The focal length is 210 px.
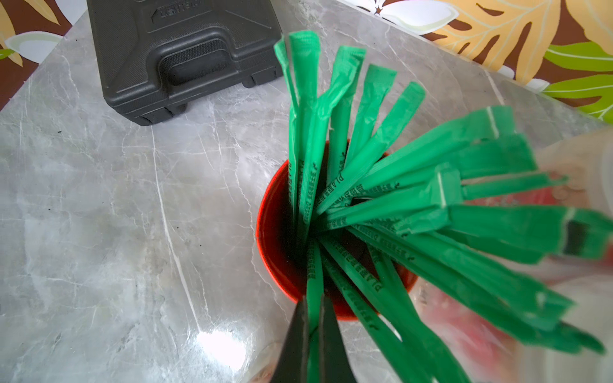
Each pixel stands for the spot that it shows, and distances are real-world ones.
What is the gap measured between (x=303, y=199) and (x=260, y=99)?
233 millimetres

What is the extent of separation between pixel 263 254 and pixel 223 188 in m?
0.191

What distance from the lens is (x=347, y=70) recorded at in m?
0.107

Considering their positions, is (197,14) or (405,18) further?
(405,18)

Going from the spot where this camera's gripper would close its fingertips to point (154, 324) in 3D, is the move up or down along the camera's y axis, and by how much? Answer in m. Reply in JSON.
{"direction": "down", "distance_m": 0.104}

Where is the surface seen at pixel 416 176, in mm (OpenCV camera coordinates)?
(57, -7, 110)

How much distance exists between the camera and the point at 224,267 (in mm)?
277

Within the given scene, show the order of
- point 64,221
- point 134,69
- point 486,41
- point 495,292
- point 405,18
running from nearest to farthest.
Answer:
point 495,292 → point 134,69 → point 64,221 → point 486,41 → point 405,18

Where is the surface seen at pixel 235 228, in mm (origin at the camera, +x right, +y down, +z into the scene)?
(-93, 46, 286)

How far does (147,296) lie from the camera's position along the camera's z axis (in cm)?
27.3

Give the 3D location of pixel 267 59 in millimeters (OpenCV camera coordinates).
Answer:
(-49, -160, 280)

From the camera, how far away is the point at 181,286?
27.4cm

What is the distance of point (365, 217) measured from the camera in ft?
0.448

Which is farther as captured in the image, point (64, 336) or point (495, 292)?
point (64, 336)

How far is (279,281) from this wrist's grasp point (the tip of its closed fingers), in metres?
0.038

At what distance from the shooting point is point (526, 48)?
0.297m

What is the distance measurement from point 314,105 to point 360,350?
26.9 centimetres

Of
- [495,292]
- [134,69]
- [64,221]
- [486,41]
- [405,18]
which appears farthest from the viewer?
[405,18]

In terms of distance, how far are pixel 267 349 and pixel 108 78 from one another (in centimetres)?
36.1

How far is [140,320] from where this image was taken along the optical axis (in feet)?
0.880

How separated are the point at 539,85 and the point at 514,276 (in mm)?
417

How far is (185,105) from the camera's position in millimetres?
316

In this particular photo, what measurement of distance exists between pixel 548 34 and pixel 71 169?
667 mm

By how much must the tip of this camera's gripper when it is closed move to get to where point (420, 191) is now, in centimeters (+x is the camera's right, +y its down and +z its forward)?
(5.5, -5.0, 0.7)

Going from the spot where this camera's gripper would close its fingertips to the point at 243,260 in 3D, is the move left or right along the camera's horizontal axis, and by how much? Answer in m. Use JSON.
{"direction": "left", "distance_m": 0.081}

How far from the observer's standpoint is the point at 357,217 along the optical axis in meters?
0.141

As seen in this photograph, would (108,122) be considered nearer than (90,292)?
No
